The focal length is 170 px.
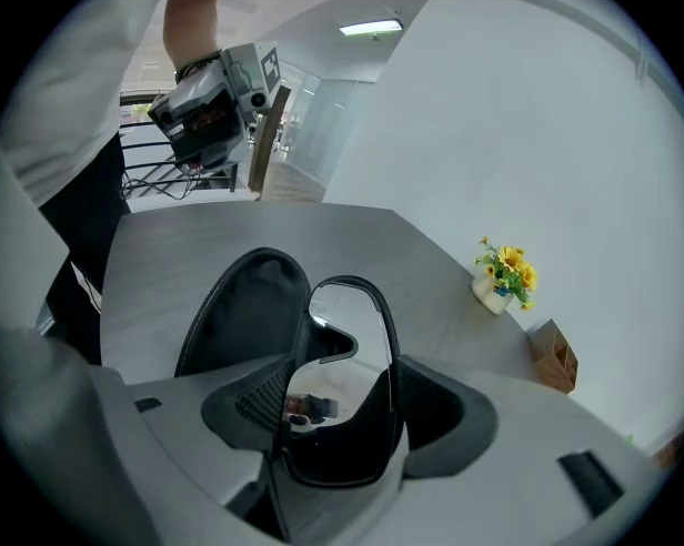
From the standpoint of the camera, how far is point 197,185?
151.4 cm

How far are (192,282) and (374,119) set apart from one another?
924mm

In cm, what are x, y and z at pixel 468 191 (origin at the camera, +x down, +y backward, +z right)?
(-28.7, -47.4, 44.1)

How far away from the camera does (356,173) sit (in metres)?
0.76

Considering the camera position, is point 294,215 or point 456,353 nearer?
point 456,353

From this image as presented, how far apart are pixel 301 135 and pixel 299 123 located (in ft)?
1.29

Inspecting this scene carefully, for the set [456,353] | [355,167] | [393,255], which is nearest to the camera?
[456,353]

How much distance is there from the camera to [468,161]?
1.449 feet

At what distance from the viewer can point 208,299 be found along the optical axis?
12.5 centimetres

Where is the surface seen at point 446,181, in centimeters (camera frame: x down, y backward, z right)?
(-33.7, -51.4, 38.5)

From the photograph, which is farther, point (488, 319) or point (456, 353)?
point (488, 319)

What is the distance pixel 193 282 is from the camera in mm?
131

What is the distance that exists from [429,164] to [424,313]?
0.60m

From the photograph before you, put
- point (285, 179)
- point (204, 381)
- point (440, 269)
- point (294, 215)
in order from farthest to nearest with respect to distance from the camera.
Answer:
point (285, 179) > point (440, 269) > point (294, 215) > point (204, 381)

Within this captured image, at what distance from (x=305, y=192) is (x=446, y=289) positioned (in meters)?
2.94

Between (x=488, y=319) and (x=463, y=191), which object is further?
(x=463, y=191)

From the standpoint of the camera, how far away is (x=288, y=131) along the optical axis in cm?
333.8

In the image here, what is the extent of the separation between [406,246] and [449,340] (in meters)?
0.27

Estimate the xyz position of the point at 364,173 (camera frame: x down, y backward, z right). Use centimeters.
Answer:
(-47.8, -73.6, 10.9)

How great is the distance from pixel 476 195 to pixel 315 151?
396.9 cm

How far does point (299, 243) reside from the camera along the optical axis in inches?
9.69

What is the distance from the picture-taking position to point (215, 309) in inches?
4.74

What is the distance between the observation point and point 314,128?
10.438ft
